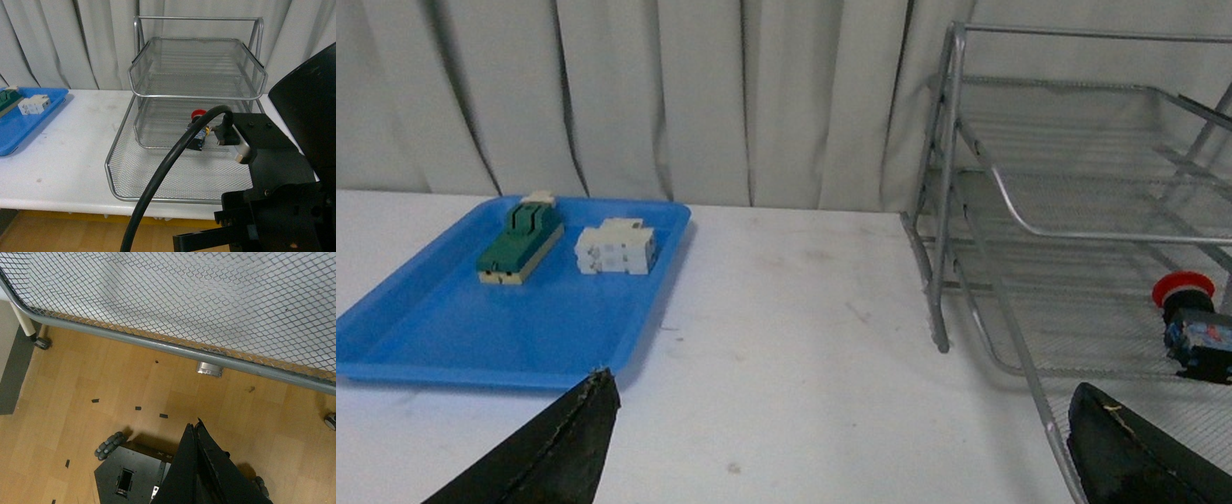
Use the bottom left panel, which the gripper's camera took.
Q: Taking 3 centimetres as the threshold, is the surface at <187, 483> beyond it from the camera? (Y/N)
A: Y
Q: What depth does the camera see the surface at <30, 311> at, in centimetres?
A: 18.5 centimetres
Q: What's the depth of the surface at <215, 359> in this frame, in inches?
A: 6.2 inches
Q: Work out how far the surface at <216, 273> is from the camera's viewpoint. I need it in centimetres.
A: 20.6 centimetres
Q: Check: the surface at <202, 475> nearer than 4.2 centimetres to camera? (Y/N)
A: N
